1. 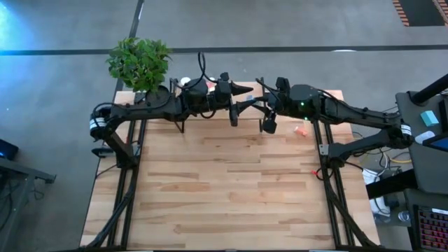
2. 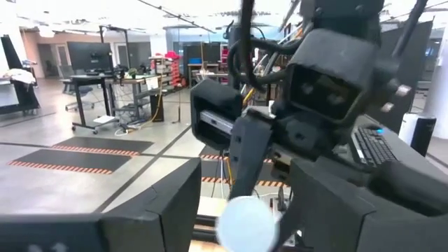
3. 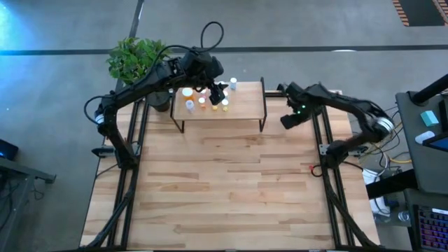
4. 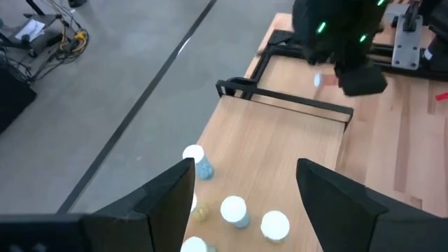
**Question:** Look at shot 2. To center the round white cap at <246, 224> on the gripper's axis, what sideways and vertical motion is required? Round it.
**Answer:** left: 0 cm / down: 2 cm

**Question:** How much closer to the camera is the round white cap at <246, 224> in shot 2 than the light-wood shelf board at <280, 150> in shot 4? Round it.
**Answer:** 21 cm

